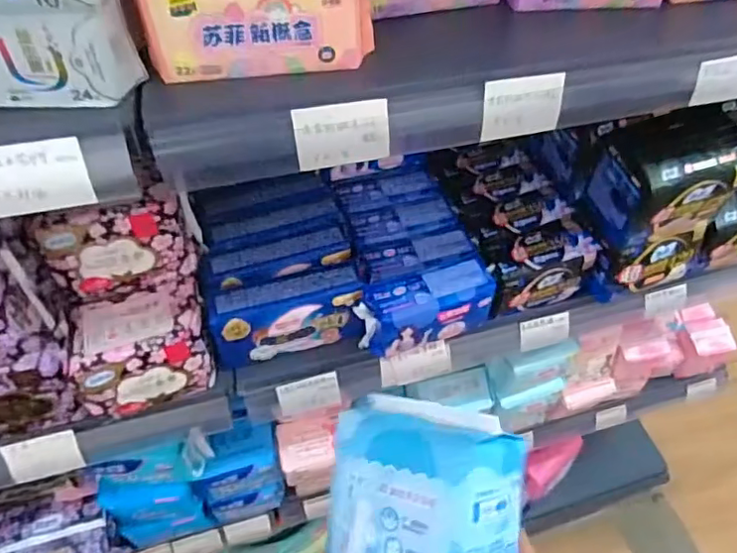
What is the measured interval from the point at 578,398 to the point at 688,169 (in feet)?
1.55

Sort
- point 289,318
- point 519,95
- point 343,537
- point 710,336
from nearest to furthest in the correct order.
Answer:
point 343,537
point 519,95
point 289,318
point 710,336

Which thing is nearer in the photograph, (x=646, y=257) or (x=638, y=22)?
(x=638, y=22)

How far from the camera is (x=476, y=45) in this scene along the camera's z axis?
1.772 feet

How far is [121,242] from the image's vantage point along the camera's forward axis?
0.58m

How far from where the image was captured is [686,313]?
1066 mm

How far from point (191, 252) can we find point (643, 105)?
0.53 metres

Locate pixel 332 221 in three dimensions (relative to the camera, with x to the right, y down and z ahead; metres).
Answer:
(-0.042, -0.069, 0.711)

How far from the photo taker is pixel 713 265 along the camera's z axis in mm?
729

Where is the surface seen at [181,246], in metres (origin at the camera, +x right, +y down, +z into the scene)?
(-0.196, -0.033, 0.622)

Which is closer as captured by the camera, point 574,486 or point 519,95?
point 519,95

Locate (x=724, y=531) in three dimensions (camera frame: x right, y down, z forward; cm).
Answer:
(99.3, 71.1, 151.0)

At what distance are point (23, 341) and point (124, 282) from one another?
110mm

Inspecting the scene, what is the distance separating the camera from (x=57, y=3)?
35.2 cm

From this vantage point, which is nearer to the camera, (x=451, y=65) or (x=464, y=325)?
(x=451, y=65)

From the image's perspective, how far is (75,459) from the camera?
65.1 centimetres

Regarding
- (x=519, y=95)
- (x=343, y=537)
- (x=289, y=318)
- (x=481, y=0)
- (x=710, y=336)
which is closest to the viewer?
(x=343, y=537)

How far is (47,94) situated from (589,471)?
1.46 meters

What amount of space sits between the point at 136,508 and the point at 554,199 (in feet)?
2.30

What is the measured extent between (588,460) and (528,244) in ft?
3.30

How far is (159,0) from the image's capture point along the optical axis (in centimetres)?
38.8

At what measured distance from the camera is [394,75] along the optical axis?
0.53 meters

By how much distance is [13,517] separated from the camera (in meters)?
0.79
